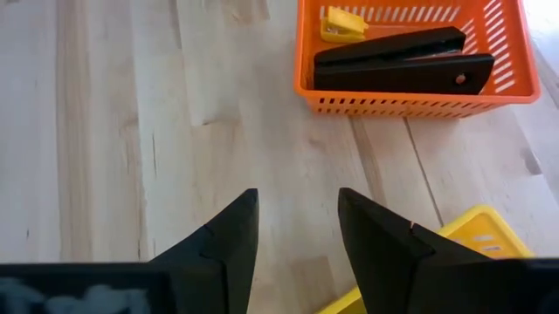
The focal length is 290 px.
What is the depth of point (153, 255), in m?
0.216
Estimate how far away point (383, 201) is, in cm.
21.6
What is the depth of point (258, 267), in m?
0.209
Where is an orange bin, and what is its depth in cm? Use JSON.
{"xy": [490, 20], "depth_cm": 20.9}
